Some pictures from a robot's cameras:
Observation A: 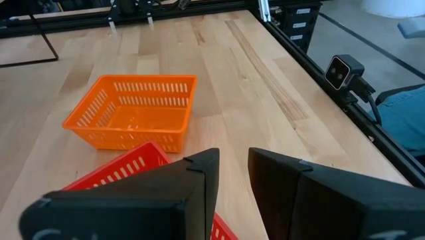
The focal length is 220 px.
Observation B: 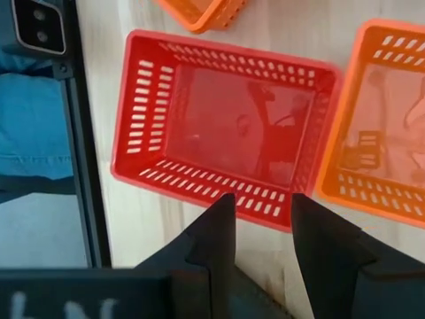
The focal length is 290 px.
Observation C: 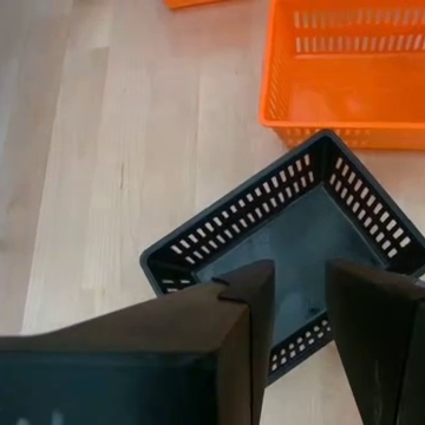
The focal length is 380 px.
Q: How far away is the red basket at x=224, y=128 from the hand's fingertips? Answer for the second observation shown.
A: roughly 15.8 cm
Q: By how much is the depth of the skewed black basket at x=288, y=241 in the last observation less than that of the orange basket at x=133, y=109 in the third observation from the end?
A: 7.0 cm
